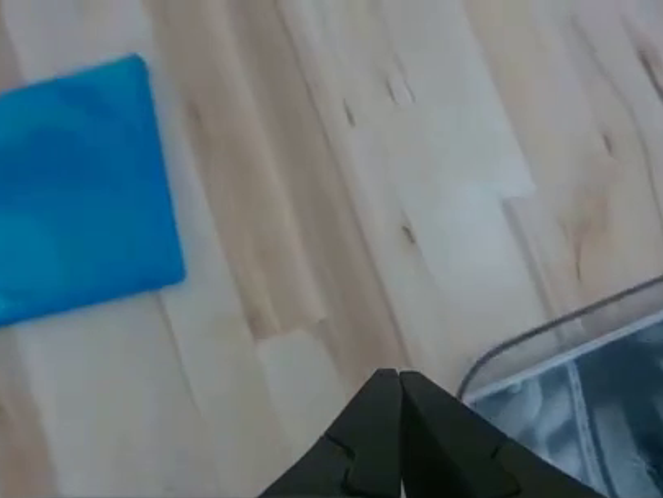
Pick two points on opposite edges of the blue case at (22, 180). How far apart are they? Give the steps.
Actual span ≈ 13.9 cm
Edge pixels: (2, 95), (53, 312)
Span in pixels = √((53 - 2)² + (312 - 95)²) = 223 px
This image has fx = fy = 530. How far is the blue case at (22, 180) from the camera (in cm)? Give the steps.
Distance from the camera = focal length × actual span / span in pixels = 530 × 13.9 / 223 = 33.0 cm
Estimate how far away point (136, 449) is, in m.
0.305
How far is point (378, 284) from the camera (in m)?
0.296
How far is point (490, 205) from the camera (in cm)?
29.2
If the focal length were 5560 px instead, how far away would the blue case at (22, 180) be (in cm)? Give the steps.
Distance from the camera = focal length × actual span / span in pixels = 5560 × 13.9 / 223 = 346.6 cm
